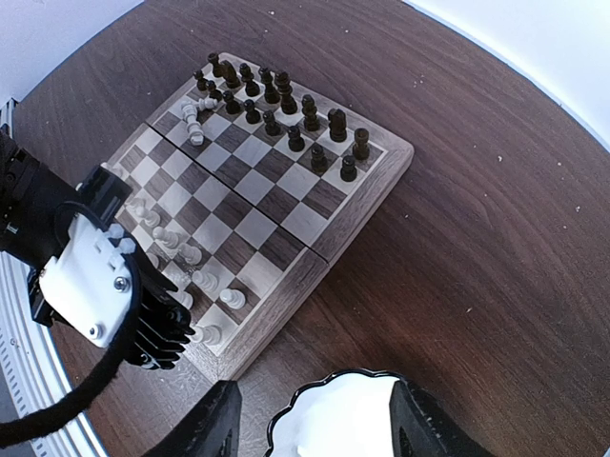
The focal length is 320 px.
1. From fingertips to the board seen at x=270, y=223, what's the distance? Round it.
21 centimetres
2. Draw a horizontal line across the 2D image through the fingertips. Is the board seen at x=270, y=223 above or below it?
above
